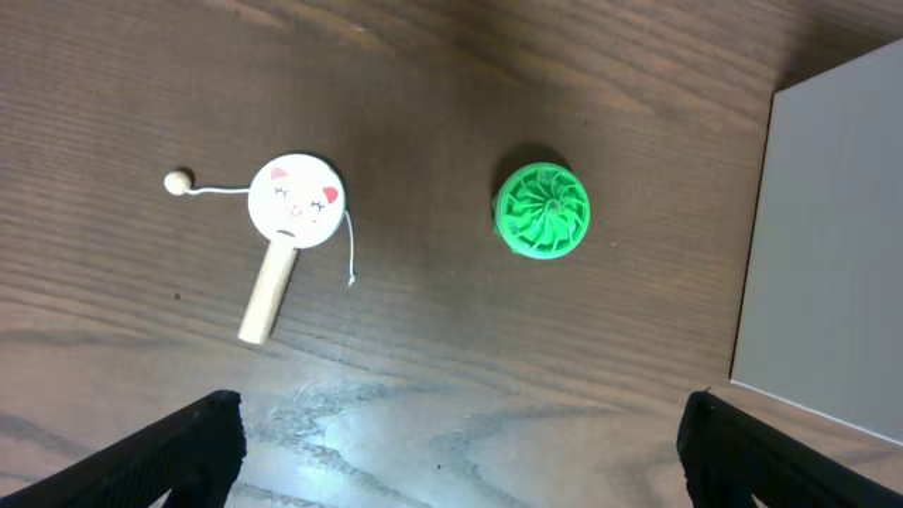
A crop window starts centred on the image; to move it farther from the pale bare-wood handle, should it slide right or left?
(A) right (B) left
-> A
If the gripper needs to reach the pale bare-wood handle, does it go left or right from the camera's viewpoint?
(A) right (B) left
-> B
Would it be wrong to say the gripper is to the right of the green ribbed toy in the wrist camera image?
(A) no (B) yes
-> B
